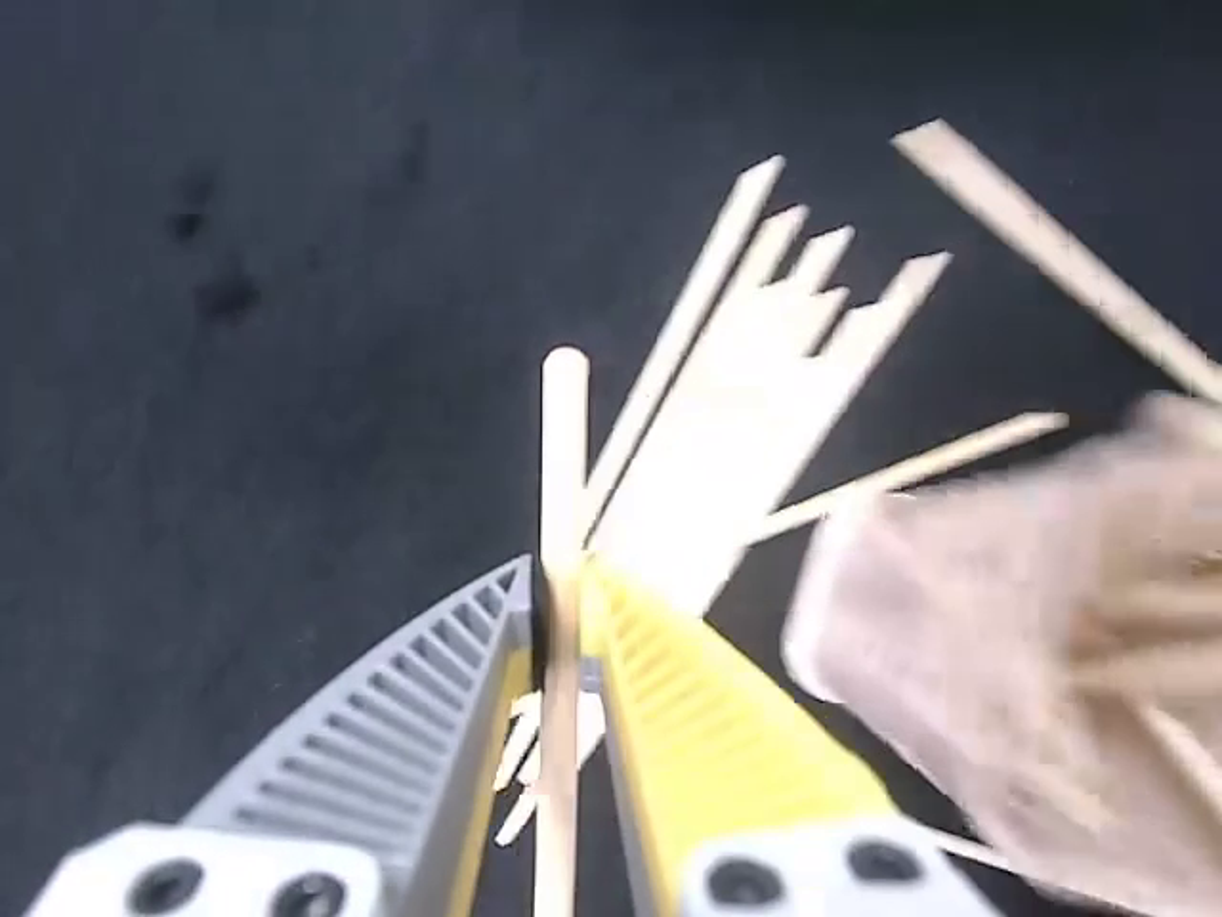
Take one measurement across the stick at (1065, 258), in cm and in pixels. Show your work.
Real span ≈ 1.6 cm
Endpoints: (1049, 278), (1080, 242)
Span in the image = √((1080 − 1049)² + (278 − 242)²) = 48 px
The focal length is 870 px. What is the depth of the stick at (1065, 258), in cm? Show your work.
Depth = focal length × real span ÷ span in the image = 870 × 1.6 ÷ 48 = 29.0 cm
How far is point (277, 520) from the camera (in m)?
0.300
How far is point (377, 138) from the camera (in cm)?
30.4
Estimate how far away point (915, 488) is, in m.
0.297
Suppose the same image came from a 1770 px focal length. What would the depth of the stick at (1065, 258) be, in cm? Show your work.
Depth = focal length × real span ÷ span in the image = 1770 × 1.6 ÷ 48 = 59.0 cm
